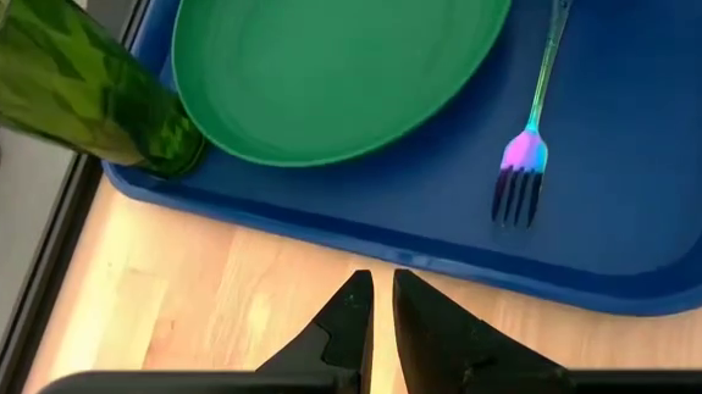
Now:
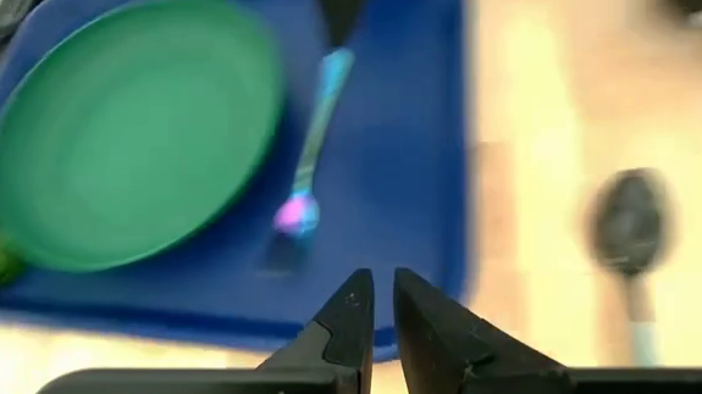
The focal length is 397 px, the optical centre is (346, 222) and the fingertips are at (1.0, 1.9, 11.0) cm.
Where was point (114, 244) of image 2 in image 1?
[298, 143]
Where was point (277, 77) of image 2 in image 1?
out of view
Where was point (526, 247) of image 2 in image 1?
out of view
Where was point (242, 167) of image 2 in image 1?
[449, 84]
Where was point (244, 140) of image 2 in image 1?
[454, 50]
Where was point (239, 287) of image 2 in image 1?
[443, 208]
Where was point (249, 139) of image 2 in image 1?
[460, 49]
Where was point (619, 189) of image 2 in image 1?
out of view
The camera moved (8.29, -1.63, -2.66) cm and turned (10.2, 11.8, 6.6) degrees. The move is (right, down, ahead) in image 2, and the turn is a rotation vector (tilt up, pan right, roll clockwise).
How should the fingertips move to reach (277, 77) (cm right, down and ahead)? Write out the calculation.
Match in image 1: out of view, so can't triangulate
Depth ≈ 29.0 cm
Right of the camera = (x − centre x) × depth ÷ focal length = (277 − 346) × 29.0 ÷ 397 = -5.0 cm
Down from the camera = (y − centre y) × depth ÷ focal length = (77 − 222) × 29.0 ÷ 397 = -10.6 cm
From the fingertips = (right, down, depth) − fingertips = (-5.0, -10.6, 29.0) − (1.0, 1.9, 11.0) = (-6.0, -12.5, 18.0) cm
Would closing now pinch that exact spot? no
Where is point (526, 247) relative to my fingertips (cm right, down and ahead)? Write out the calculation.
Match in image 1: out of view, so can't triangulate
Depth ≈ 25.6 cm
Right of the camera = (x − centre x) × depth ÷ focal length = (526 − 346) × 25.6 ÷ 397 = 11.6 cm
Down from the camera = (y − centre y) × depth ÷ focal length = (247 − 222) × 25.6 ÷ 397 = 1.6 cm
From the fingertips = (right, down, depth) − fingertips = (11.6, 1.6, 25.6) − (1.0, 1.9, 11.0) = (10.6, -0.3, 14.6) cm
Would closing now pinch that exact spot? no
